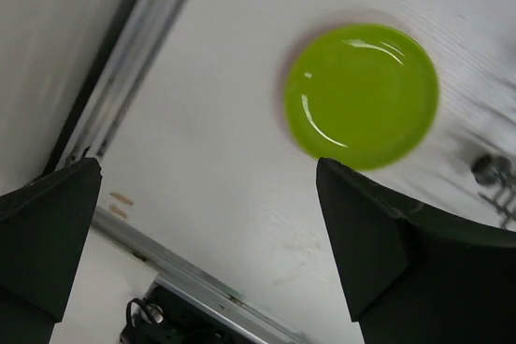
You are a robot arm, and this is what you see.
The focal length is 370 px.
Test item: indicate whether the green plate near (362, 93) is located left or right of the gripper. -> Right.
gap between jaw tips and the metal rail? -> 303 millimeters.
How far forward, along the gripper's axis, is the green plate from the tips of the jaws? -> 182 millimeters.
